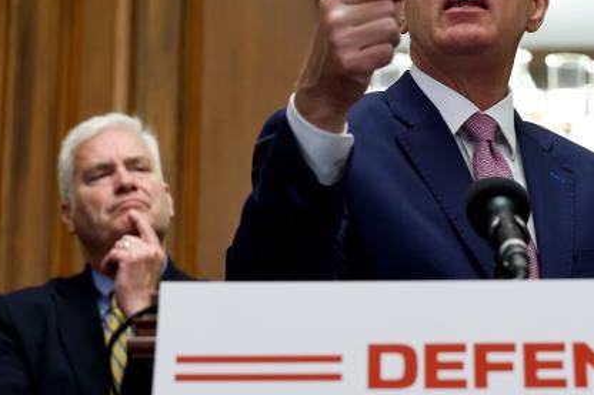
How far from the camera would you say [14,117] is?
15.1 ft

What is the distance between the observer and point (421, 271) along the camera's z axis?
77.0 inches

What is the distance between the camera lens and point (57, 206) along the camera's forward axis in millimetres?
4534

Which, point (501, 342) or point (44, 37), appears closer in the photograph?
point (501, 342)

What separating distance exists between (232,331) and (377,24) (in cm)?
38

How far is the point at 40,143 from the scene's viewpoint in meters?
4.57

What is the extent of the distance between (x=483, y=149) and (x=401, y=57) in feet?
7.90

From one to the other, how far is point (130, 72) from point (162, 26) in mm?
164

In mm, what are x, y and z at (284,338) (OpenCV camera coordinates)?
(-11, 134, 1505)

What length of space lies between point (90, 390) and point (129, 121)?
795 millimetres

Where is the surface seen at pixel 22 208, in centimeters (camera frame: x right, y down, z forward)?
(-78, 3, 454)

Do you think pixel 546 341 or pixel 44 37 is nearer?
pixel 546 341

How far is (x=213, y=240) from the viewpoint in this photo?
4.55 m

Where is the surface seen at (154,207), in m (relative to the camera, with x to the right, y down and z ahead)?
(-0.31, 0.02, 3.53)

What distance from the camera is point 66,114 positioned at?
4.57m

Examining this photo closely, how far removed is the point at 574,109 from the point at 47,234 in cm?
153

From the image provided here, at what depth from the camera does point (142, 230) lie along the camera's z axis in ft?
11.2

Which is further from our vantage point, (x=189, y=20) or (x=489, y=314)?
(x=189, y=20)

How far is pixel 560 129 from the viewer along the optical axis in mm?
4478

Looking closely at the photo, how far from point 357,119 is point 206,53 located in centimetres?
254

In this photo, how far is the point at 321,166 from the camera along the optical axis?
5.95 ft
